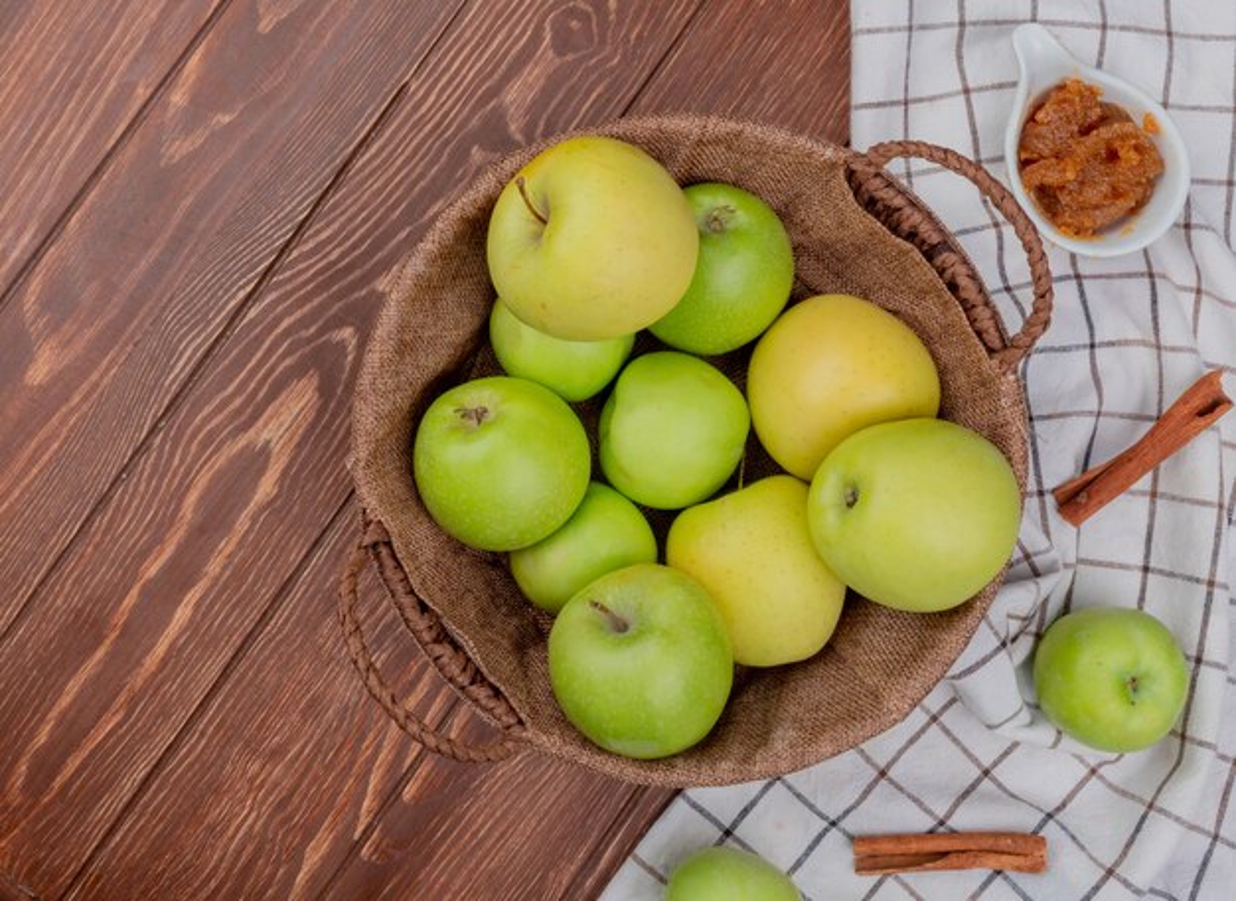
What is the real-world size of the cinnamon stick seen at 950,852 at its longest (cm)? 8.7
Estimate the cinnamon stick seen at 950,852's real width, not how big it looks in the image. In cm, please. 1.6
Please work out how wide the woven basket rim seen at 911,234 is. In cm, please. 27.9
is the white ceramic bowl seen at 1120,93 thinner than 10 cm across Yes
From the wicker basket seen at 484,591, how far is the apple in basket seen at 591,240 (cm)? 17.8
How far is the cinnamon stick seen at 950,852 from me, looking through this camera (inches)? 34.3
